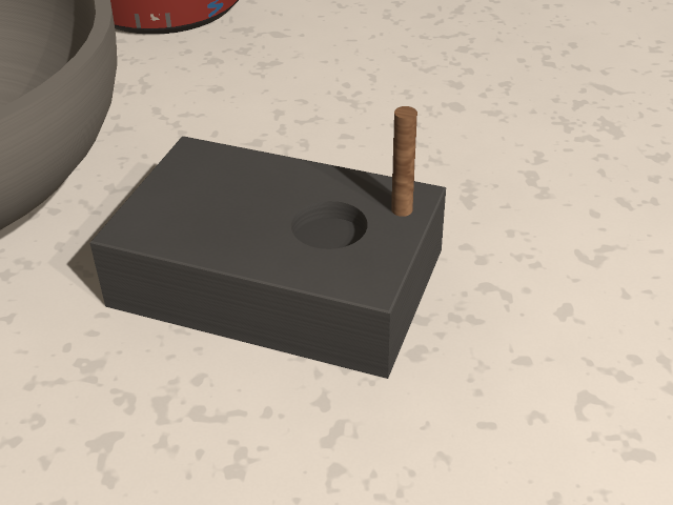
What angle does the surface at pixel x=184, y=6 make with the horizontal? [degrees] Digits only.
90

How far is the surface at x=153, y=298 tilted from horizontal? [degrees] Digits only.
90

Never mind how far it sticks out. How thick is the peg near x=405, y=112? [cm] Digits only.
0.6

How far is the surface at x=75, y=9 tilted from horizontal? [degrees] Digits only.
83

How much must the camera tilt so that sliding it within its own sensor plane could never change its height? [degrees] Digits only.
49

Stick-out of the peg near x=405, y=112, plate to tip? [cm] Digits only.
3.4

